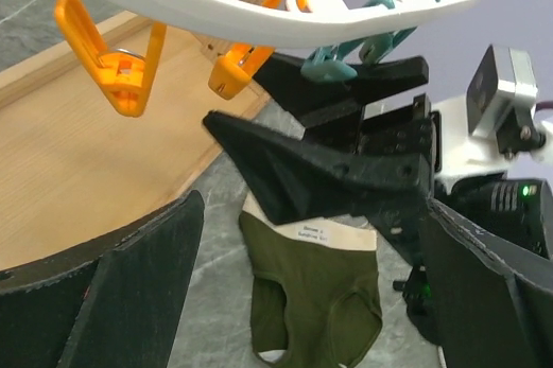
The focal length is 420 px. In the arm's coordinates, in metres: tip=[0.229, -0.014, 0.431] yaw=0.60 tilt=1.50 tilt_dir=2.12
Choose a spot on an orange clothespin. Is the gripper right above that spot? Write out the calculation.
Orange clothespin: pixel (123, 73)
Going straight down, the gripper lands at: (92, 353)
Offset right in the image ~ -0.071 m (as if seen from straight overhead; perspective puts the point's pixel right of the landing spot)
Offset up in the image ~ 0.041 m
Image right, in the arm's axes = (cos(yaw), sin(yaw)) = (cos(0.60), sin(0.60)) = (0.825, 0.565)
Image up, in the arm's axes = (-sin(yaw), cos(yaw)) = (-0.565, 0.825)
Move = offset right * image right + offset up * image up = -0.071 * (0.825, 0.565) + 0.041 * (-0.565, 0.825) = (-0.082, -0.006) m
New position = tip + move = (0.229, -0.014) + (-0.082, -0.006) = (0.147, -0.020) m
Length of the move = sqrt((-0.082)**2 + (-0.006)**2) = 0.082 m
Lined up (within 0.02 m)? 0.082 >= 0.02, so no
